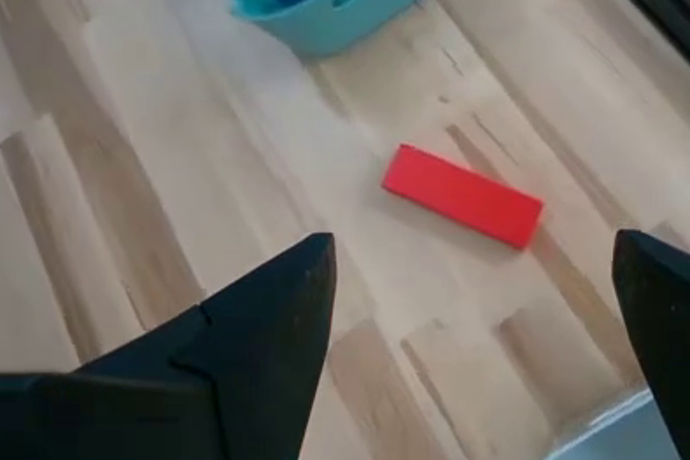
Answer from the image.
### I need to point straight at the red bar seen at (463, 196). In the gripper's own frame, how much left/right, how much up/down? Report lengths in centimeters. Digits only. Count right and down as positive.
(0.9, 7.9)

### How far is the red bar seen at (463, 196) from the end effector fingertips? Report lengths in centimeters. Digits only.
21.4

